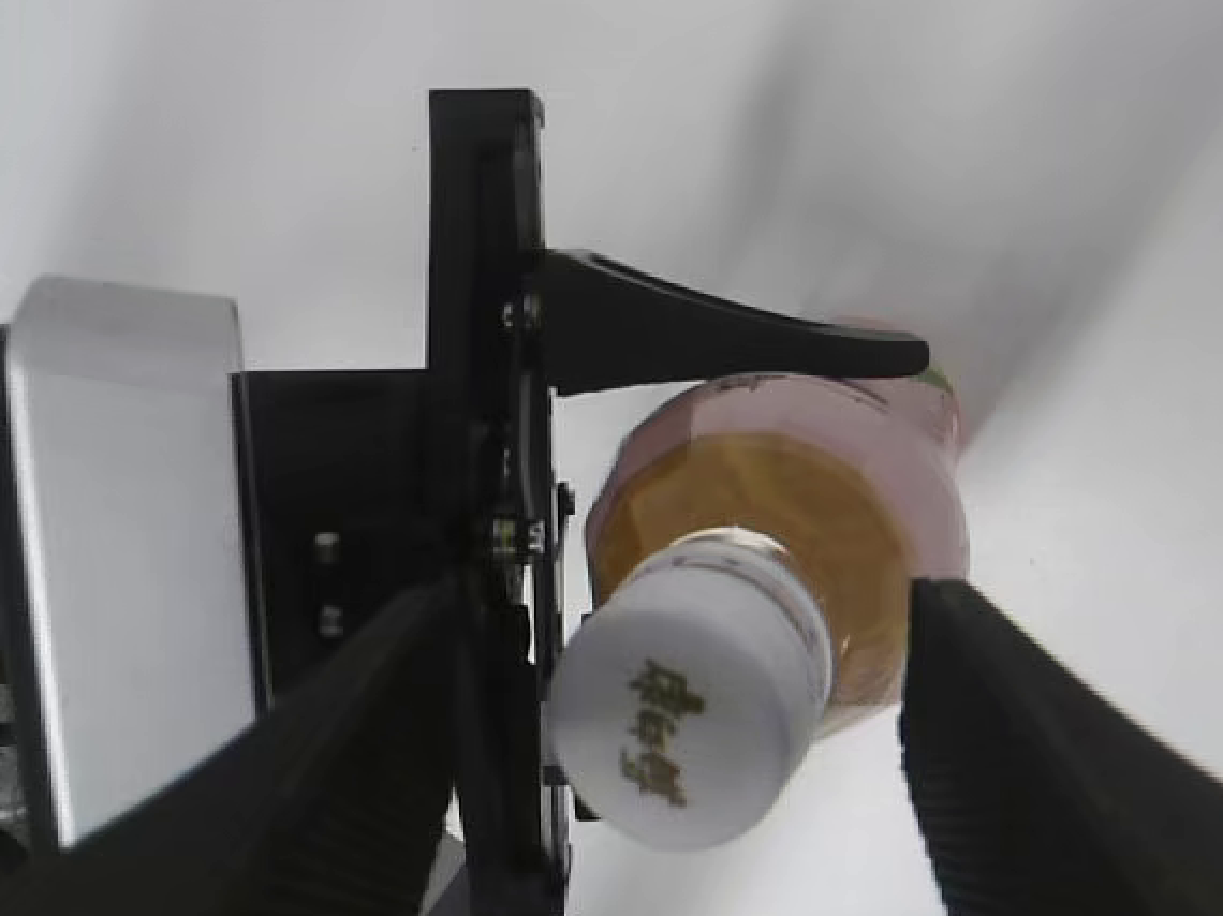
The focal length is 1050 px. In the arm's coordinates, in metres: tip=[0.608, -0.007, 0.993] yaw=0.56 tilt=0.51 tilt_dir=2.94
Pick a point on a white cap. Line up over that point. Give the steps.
White cap: at (689, 693)
Going straight down, the gripper lands at: (681, 660)
Offset right in the picture ≈ 0.007 m
Offset up in the picture ≈ 0.002 m
Picture right, in the arm's axes = (cos(yaw), sin(yaw)) = (cos(0.56), sin(0.56)) = (0.847, 0.531)
Picture up, in the arm's axes = (-sin(yaw), cos(yaw)) = (-0.531, 0.847)
Move = offset right · picture right + offset up · picture up = 0.007 · (0.847, 0.531) + 0.002 · (-0.531, 0.847) = (0.005, 0.005) m
Target = tip + move = (0.608, -0.007) + (0.005, 0.005) = (0.613, -0.002) m
Length of the move = √(0.005² + 0.005²) = 0.007 m
Lined up already (within 0.02 m)? 0.007 < 0.02, so yes
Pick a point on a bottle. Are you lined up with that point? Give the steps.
Bottle: at (764, 522)
Going straight down, the gripper lands at: (681, 660)
Offset right in the picture ≈ 0.002 m
Offset up in the picture ≈ 0.012 m
Picture right, in the arm's axes = (cos(yaw), sin(yaw)) = (cos(0.56), sin(0.56)) = (0.847, 0.531)
Picture up, in the arm's axes = (-sin(yaw), cos(yaw)) = (-0.531, 0.847)
Move = offset right · picture right + offset up · picture up = 0.002 · (0.847, 0.531) + 0.012 · (-0.531, 0.847) = (-0.005, 0.011) m
Target = tip + move = (0.608, -0.007) + (-0.005, 0.011) = (0.603, 0.004) m
Length of the move = √((-0.005)² + 0.011²) = 0.012 m
Lined up (within 0.02 m)? 0.012 < 0.02, so yes
